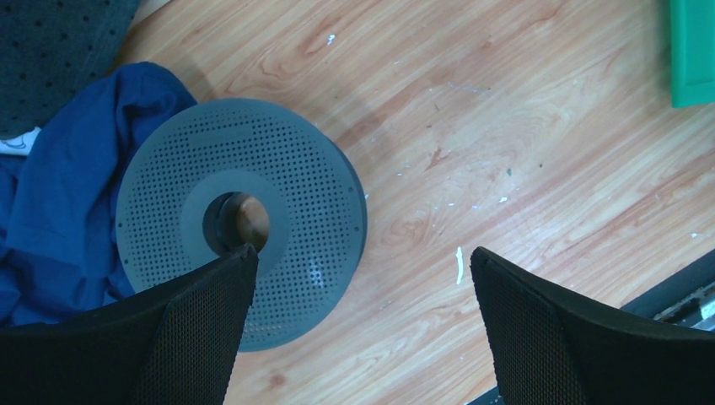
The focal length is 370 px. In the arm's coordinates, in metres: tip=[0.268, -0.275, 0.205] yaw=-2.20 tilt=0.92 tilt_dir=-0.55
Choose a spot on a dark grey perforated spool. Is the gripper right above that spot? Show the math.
Dark grey perforated spool: pixel (237, 145)
Where the gripper would land: (386, 235)
Gap right in the image ≈ -0.112 m
Gap up in the image ≈ 0.069 m
Image right, in the arm's axes = (cos(yaw), sin(yaw)) = (cos(-2.20), sin(-2.20)) = (-0.589, -0.808)
Image up, in the arm's axes = (-sin(yaw), cos(yaw)) = (0.808, -0.589)
Move = gap right × image right + gap up × image up = -0.112 × (-0.589, -0.808) + 0.069 × (0.808, -0.589) = (0.122, 0.050) m
Target = tip + move = (0.268, -0.275) + (0.122, 0.050) = (0.390, -0.225) m
Length of the move = √(0.122² + 0.050²) = 0.132 m
Lined up (within 0.02 m)? 0.132 ≥ 0.02, so no
